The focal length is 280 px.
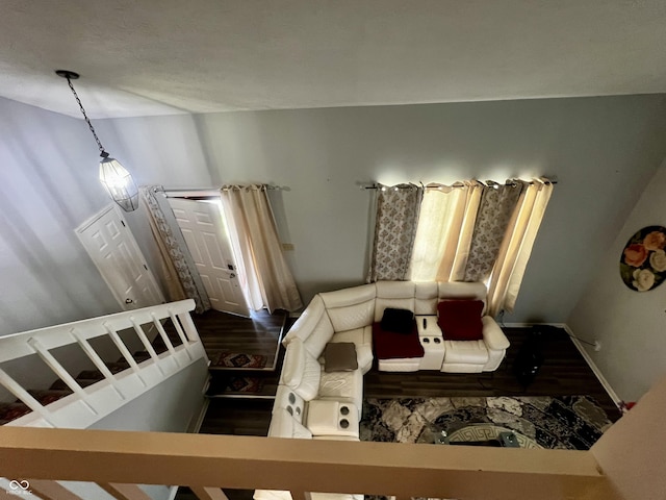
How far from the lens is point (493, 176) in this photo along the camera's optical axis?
3.11 metres

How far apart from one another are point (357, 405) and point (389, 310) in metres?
1.18

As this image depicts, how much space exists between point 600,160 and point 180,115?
172 inches

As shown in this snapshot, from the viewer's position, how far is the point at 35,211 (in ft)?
8.20

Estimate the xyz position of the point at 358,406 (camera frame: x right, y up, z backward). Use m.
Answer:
(0.27, -1.67, -3.04)

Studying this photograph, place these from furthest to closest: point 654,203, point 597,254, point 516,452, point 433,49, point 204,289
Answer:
point 204,289 → point 597,254 → point 654,203 → point 433,49 → point 516,452

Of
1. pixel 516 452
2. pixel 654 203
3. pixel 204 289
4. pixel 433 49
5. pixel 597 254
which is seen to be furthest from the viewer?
pixel 204 289

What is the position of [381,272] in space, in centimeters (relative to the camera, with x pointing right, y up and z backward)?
(63, -29, -373)

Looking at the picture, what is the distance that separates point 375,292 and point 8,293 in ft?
11.4

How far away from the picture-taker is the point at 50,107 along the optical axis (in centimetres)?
256

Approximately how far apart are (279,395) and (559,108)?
12.4 feet

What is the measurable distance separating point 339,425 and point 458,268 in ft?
7.50

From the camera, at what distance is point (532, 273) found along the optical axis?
3.71 m

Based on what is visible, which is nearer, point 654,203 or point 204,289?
point 654,203

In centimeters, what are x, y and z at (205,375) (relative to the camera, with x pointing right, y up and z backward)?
(-154, -152, -344)

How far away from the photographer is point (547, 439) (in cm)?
298

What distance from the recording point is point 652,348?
288 cm

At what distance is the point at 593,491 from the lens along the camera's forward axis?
467 mm

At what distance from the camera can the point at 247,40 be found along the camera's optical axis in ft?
4.12

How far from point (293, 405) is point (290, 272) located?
1698mm

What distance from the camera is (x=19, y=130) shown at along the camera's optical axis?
2377 millimetres
